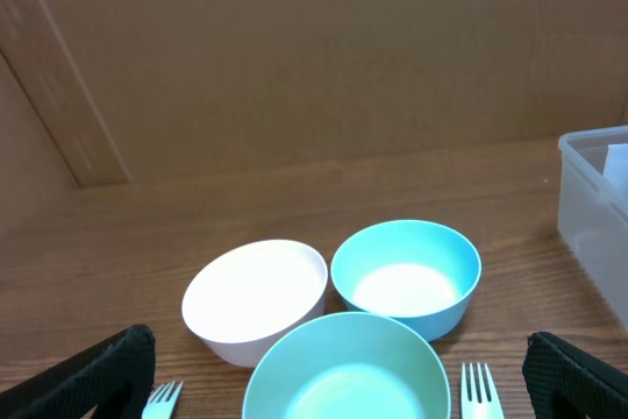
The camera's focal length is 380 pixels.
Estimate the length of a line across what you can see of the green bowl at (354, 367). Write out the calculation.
Real size ≈ 11.4 cm
Edge pixels: (257, 365), (442, 365)
Apparent size = 442 - 257 = 185 px
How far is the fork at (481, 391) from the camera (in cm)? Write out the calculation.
Real size ≈ 2.2 cm
Edge pixels: (461, 391), (496, 391)
Apparent size = 496 - 461 = 35 px
Depth = focal length · real size / apparent size = 380 · 2.2 / 35 = 23.9 cm
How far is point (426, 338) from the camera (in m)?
0.285
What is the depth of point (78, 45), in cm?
53.8
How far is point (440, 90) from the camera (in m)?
0.549
